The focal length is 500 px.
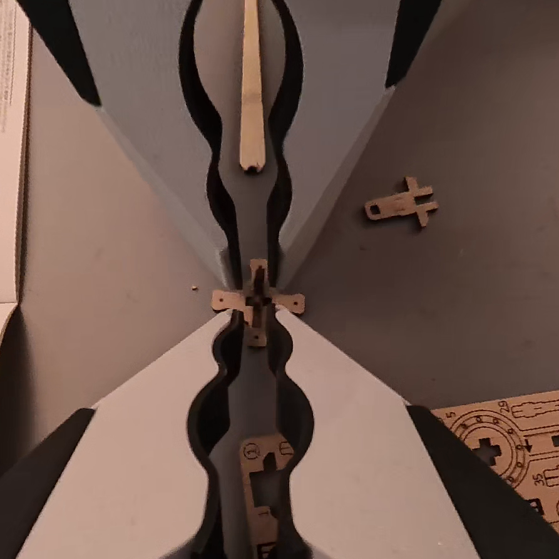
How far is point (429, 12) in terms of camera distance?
0.108m

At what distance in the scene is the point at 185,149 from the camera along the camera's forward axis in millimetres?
120

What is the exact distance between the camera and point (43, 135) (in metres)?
0.183

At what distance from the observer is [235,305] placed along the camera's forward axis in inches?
6.34

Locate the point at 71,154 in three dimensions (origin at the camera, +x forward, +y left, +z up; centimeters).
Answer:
(18.1, 7.3, 4.1)

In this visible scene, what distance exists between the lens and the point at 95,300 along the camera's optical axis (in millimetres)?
161

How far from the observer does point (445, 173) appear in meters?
0.186

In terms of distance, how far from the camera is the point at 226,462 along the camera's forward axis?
0.144 meters

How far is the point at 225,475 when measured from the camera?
14.3 centimetres

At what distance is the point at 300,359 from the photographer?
10.7cm
